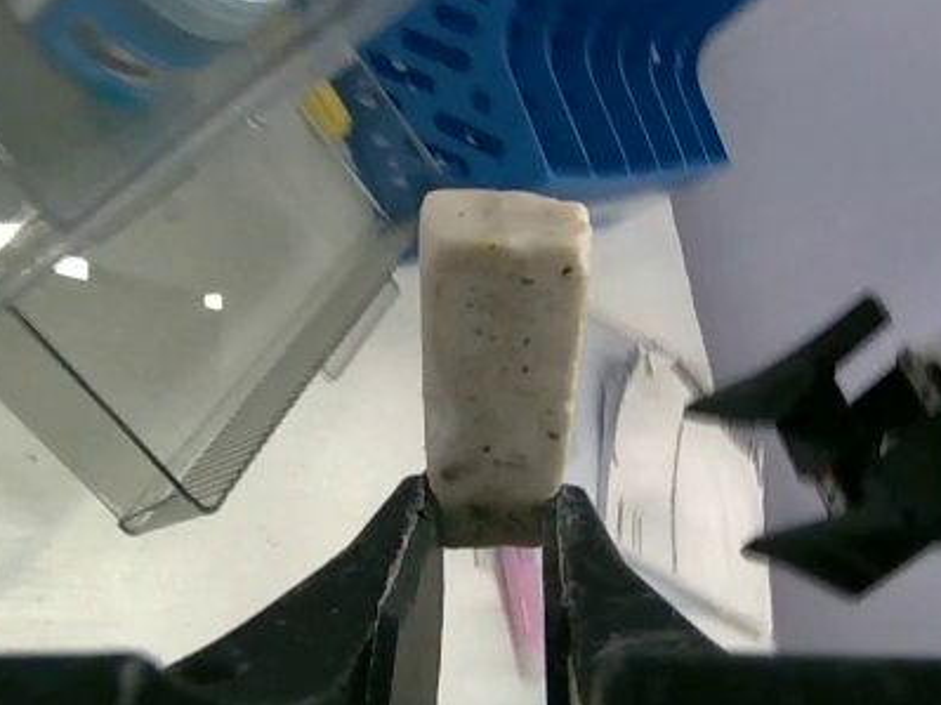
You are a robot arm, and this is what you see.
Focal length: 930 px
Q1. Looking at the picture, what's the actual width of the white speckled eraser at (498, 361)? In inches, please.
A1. About 0.8 in

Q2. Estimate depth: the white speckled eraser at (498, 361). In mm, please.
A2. About 120 mm

